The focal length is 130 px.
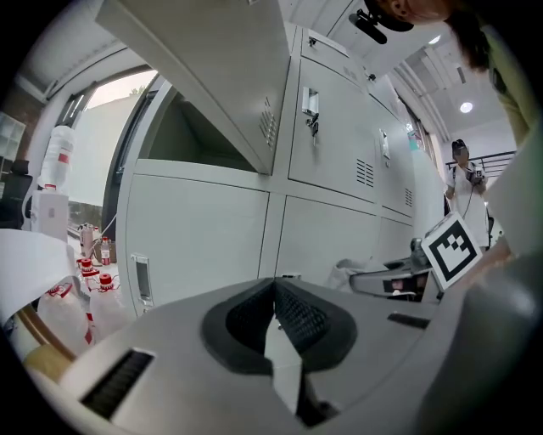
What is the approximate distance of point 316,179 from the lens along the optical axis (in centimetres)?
24.2

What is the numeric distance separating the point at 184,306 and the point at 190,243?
157 millimetres

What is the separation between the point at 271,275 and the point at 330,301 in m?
0.167

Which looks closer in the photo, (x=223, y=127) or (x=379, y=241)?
(x=223, y=127)

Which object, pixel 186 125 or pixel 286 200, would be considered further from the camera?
pixel 186 125

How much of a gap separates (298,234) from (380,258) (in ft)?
0.944

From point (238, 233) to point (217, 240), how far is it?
0.121 feet

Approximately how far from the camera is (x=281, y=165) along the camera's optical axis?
225 millimetres

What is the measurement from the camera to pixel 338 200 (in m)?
0.255

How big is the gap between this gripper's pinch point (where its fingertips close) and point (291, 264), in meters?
0.128

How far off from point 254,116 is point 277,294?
0.622ft

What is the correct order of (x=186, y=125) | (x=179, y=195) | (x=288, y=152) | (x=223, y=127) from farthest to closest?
(x=186, y=125) > (x=288, y=152) > (x=179, y=195) > (x=223, y=127)

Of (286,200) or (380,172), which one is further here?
(380,172)

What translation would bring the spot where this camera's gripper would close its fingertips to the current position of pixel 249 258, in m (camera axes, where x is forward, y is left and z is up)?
(0.101, 0.049, -0.018)

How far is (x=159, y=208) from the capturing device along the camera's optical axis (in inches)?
6.86

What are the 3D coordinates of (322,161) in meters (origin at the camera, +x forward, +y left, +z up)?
(0.246, -0.104, 0.116)

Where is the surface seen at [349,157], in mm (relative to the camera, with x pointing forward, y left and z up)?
(266, -185, 144)

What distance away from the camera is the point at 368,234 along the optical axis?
281mm

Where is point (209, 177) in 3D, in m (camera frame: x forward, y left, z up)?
(0.195, 0.105, 0.065)

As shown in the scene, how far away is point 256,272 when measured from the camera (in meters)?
0.214

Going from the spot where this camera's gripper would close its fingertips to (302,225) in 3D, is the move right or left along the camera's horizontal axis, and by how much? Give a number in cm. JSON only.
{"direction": "right", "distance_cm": 4.7}

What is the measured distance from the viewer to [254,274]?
0.213 metres

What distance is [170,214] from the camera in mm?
179

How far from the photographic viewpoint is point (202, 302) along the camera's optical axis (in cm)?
6.5

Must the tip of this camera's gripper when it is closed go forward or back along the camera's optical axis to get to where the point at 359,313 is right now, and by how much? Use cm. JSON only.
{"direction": "back", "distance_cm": 5.9}

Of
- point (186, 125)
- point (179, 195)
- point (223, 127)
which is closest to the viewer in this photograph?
point (223, 127)

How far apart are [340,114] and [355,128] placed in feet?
0.184
